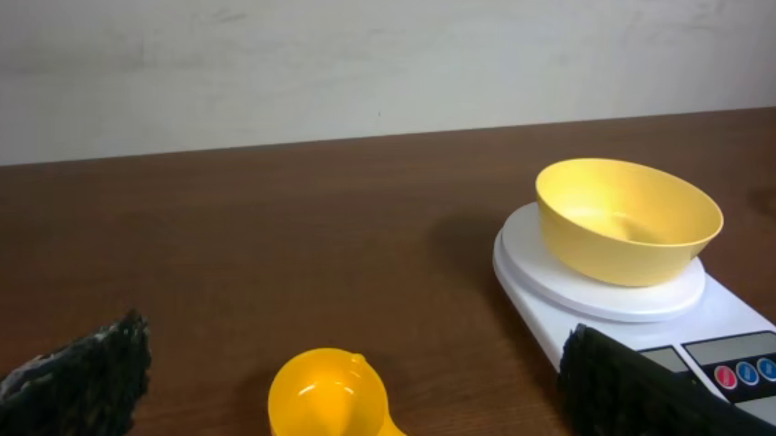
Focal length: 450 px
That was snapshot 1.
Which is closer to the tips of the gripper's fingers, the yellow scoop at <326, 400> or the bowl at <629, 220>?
yellow scoop

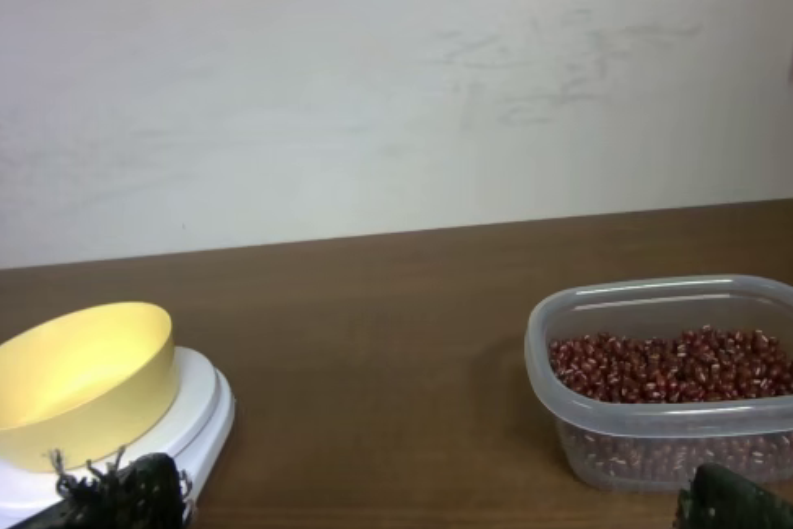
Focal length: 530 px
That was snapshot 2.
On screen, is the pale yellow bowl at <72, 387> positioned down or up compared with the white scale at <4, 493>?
up

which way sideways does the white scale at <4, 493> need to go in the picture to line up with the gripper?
right

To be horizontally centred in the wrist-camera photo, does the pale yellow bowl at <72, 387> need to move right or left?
right

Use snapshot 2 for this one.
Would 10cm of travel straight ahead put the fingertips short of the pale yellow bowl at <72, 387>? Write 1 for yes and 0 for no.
1

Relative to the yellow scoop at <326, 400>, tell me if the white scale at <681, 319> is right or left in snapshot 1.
right

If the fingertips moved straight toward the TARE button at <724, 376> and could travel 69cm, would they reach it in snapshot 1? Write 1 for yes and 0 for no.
1

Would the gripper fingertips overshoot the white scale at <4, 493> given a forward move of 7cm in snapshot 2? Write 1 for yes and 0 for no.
0

